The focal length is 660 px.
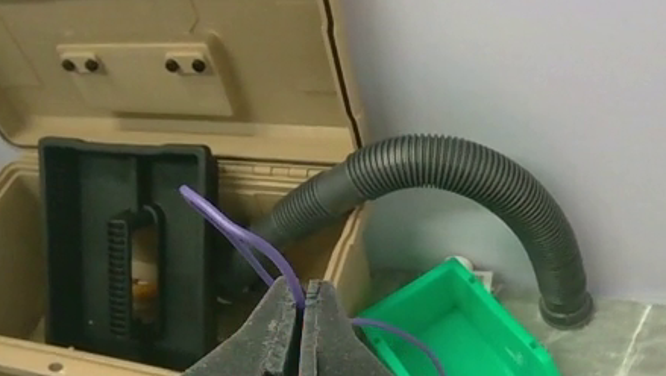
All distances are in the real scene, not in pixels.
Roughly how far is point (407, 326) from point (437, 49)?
0.951 ft

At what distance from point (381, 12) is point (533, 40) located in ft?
0.39

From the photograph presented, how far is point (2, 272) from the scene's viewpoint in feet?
2.45

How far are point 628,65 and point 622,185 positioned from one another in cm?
13.0

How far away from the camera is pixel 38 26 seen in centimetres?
65.2

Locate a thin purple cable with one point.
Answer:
(232,235)

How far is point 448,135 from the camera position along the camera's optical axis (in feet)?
1.99

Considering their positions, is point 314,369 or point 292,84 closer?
point 314,369

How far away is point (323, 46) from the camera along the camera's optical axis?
570 mm

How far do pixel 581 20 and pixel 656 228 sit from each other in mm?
236

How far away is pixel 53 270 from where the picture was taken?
2.320ft

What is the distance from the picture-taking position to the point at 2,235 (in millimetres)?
744

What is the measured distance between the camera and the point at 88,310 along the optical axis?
724 mm

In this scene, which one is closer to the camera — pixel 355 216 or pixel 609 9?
pixel 609 9

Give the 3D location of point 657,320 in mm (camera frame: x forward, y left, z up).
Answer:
(656, -326, -134)

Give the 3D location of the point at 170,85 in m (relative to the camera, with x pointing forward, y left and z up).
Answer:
(0.640, 0.157, 0.099)

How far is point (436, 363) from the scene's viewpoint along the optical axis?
64.9 cm

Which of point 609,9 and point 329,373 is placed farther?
point 609,9
